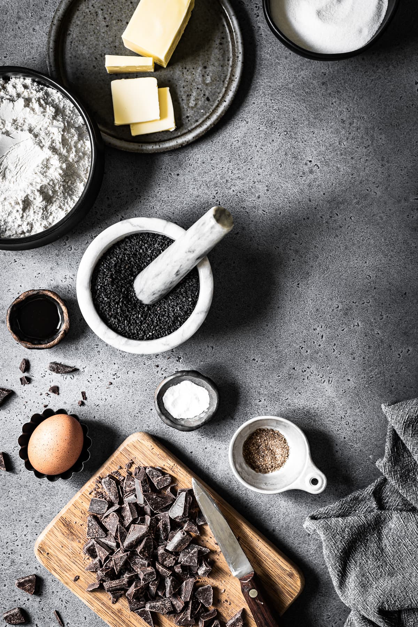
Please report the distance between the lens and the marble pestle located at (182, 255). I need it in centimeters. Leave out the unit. 43.5
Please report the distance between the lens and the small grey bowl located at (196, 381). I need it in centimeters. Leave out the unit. 51.3
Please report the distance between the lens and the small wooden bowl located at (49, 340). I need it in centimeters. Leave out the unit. 51.3
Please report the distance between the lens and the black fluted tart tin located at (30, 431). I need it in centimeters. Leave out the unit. 50.7
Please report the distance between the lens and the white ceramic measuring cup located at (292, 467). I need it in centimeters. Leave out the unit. 51.3
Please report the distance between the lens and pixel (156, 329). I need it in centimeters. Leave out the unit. 48.2
